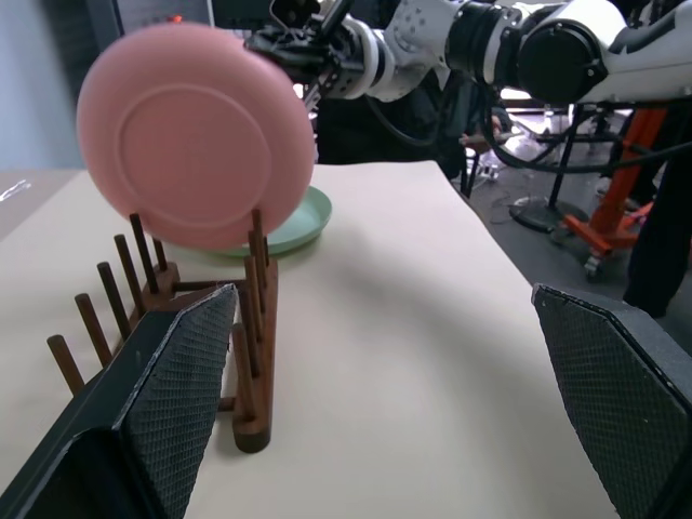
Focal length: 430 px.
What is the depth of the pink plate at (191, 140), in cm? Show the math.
Physical size ≈ 16.0 cm
Endpoints: (138, 213), (255, 54)
Size in pixels = √((255 − 138)² + (213 − 54)²) = 197 px
Depth = focal length × physical size / size in pixels = 430 × 16.0 / 197 = 34.9 cm
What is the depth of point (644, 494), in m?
0.066
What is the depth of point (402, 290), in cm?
43.2
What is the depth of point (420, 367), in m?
0.342
